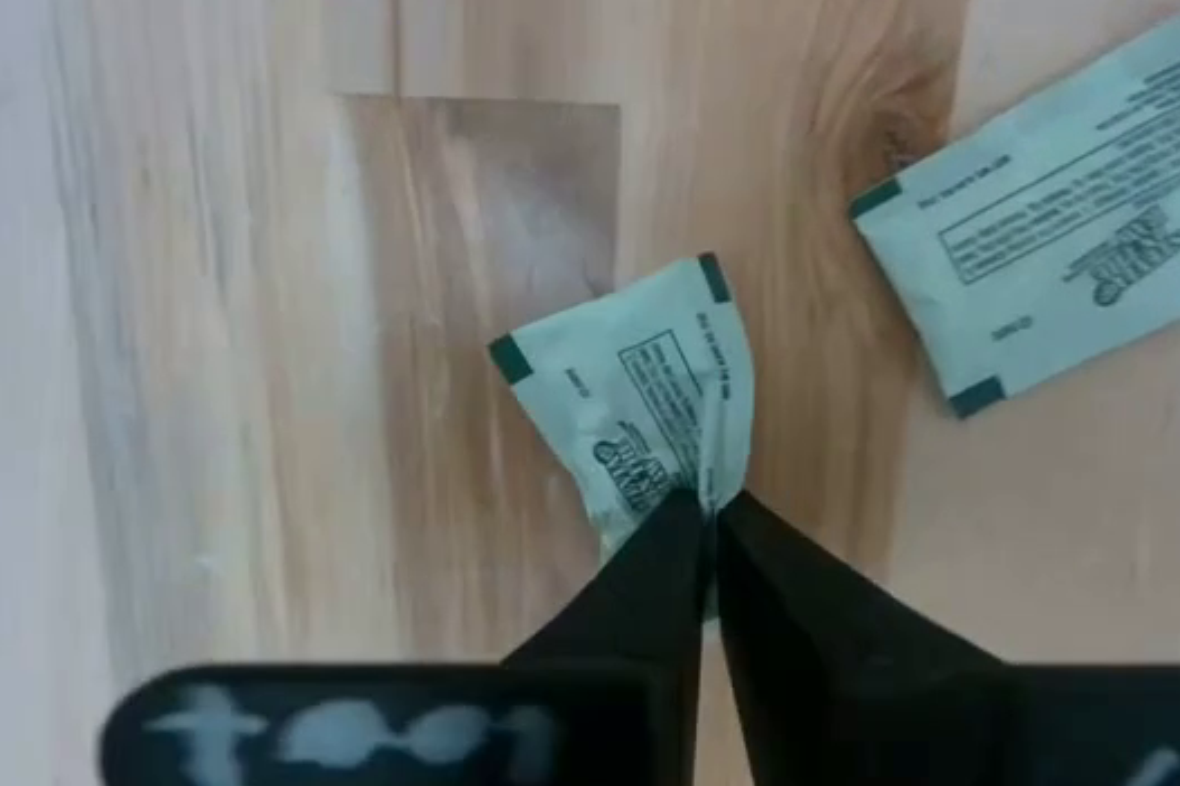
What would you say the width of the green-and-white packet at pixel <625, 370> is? 3.0 cm
